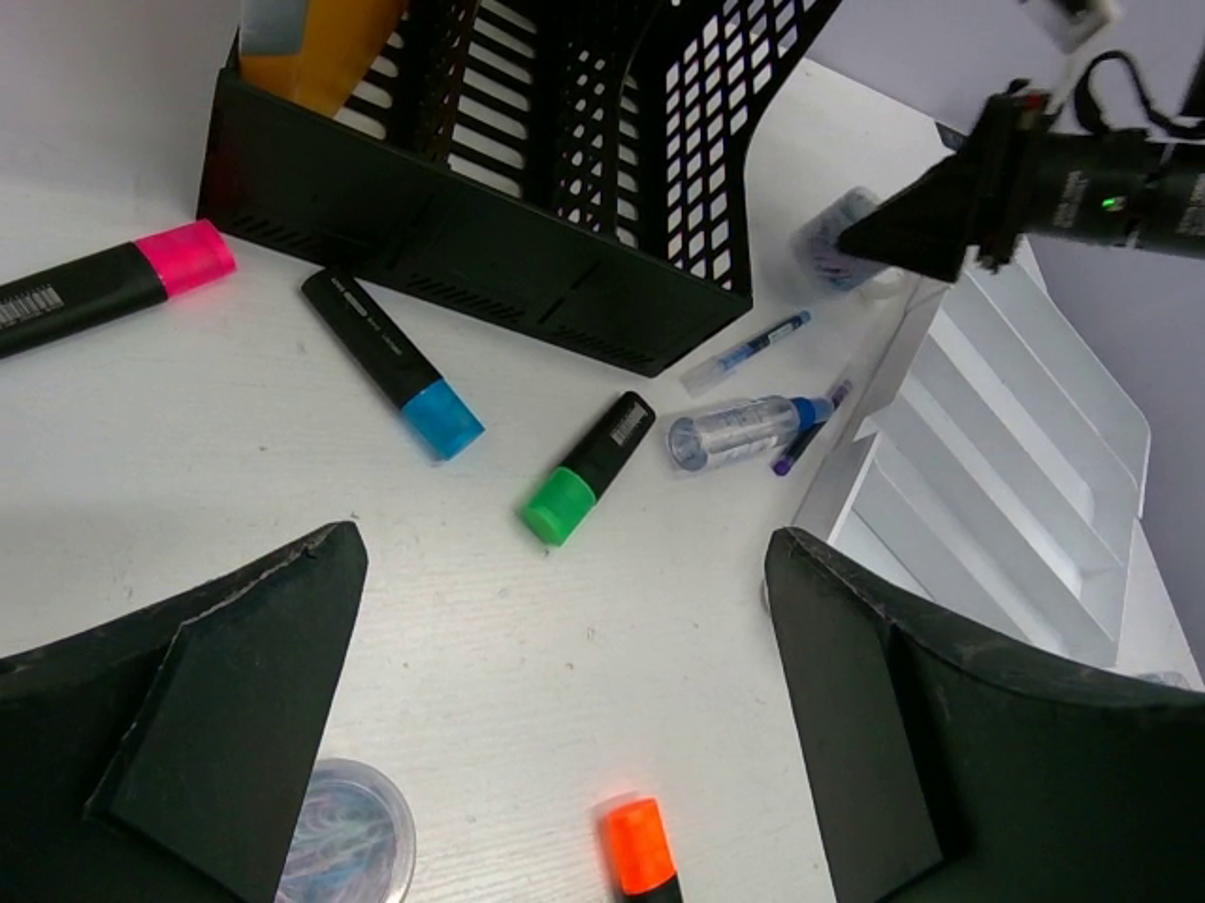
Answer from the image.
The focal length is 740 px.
* **more distant: the orange-capped highlighter seen at (x=637, y=847) or the small bottle seen at (x=735, y=433):** The small bottle.
* **grip width for the green highlighter seen at (x=575, y=488):** 2.5 cm.
* **grip width for the small bottle seen at (x=735, y=433):** 3.0 cm.
